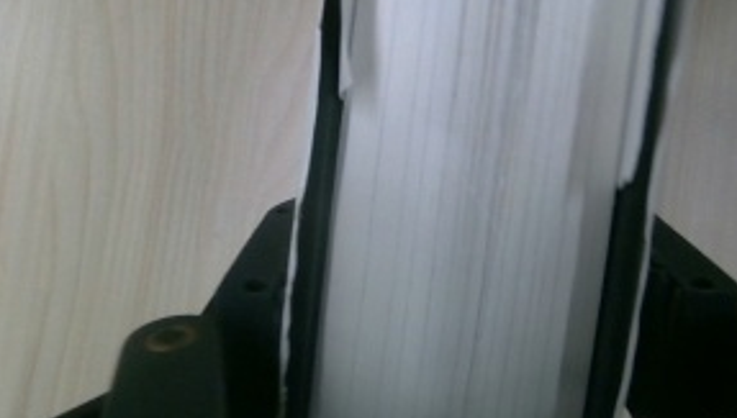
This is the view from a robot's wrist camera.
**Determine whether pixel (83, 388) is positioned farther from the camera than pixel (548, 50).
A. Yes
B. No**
A. Yes

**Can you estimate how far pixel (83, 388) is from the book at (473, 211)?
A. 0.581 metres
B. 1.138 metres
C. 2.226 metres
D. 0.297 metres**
D. 0.297 metres

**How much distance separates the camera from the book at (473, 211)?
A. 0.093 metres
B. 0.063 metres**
B. 0.063 metres

